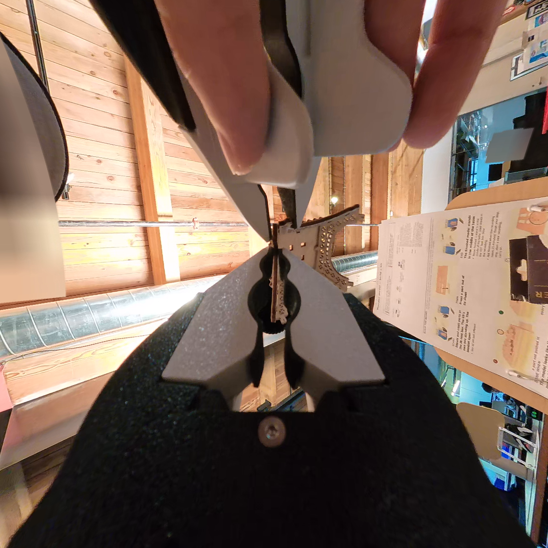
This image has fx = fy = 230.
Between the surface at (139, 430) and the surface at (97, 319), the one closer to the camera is the surface at (139, 430).
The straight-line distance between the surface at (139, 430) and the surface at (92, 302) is 177.7 cm.
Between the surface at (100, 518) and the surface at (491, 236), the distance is 53.7 cm.
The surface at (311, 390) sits 7.1 cm from the camera.
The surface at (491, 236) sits 38.7 cm from the camera.
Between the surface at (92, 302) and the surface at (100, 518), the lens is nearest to the surface at (100, 518).
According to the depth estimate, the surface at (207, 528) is 3.8 cm from the camera.
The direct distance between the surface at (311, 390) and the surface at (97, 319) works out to 174.9 cm.
